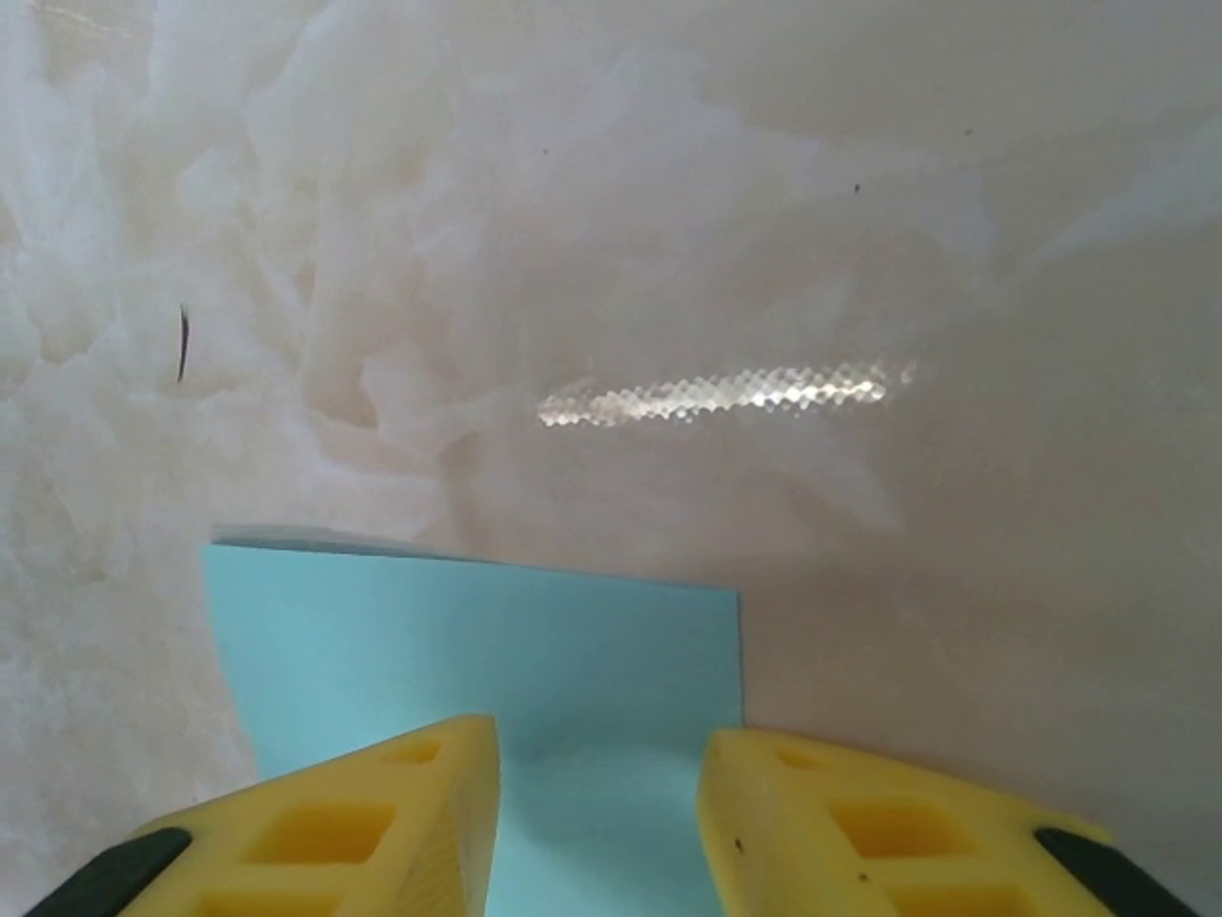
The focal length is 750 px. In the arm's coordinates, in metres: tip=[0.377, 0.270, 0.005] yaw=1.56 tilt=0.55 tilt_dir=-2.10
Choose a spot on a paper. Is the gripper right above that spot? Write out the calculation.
Paper: pixel (497, 640)
Going straight down, the gripper lands at: (630, 735)
Gap right in the image ≈ -0.020 m
Gap up in the image ≈ 0.009 m
Image right, in the arm's axes = (cos(yaw), sin(yaw)) = (cos(1.56), sin(1.56)) = (0.011, 1.000)
Image up, in the arm's axes = (-sin(yaw), cos(yaw)) = (-1.000, 0.011)
Move = gap right × image right + gap up × image up = -0.020 × (0.011, 1.000) + 0.009 × (-1.000, 0.011) = (-0.009, -0.020) m
New position = tip + move = (0.377, 0.270) + (-0.009, -0.020) = (0.368, 0.250) m
Distance to move = √((-0.009)² + (-0.020)²) = 0.022 m
Lined up (within 0.02 m)? 0.022 ≥ 0.02, so no
